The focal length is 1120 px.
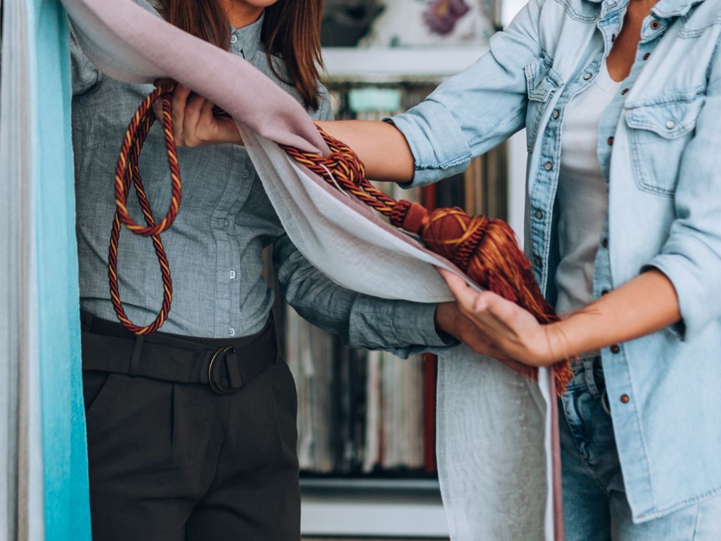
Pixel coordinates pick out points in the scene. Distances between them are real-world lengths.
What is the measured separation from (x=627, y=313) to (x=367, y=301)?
34 cm

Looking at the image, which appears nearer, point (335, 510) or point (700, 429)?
point (700, 429)

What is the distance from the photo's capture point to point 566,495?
1.40 meters

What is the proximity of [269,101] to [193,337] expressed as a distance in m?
0.32

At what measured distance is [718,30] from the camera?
1218mm

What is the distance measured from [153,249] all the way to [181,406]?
18 cm

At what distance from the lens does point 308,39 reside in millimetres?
1506

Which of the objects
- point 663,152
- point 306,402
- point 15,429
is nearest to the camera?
point 15,429

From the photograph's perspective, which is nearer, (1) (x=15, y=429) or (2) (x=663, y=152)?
(1) (x=15, y=429)

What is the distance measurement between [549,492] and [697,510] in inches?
6.6

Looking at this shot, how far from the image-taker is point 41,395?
884 mm

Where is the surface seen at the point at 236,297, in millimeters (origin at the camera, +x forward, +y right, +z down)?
(1334, -148, 31)

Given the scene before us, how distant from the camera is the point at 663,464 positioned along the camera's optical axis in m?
1.25

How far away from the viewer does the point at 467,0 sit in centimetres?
341

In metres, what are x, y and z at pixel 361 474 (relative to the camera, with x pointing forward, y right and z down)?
(3.51, 0.00, 0.62)

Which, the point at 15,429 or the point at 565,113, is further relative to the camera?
the point at 565,113

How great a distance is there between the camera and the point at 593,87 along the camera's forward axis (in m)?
1.33

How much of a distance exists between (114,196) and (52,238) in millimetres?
364

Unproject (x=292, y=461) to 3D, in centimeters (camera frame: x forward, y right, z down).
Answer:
(140, -9, 23)

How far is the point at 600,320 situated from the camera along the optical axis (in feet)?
3.80

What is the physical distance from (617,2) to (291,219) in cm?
47

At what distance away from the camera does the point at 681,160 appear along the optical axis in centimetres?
124

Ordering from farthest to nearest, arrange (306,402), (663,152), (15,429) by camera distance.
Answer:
(306,402), (663,152), (15,429)
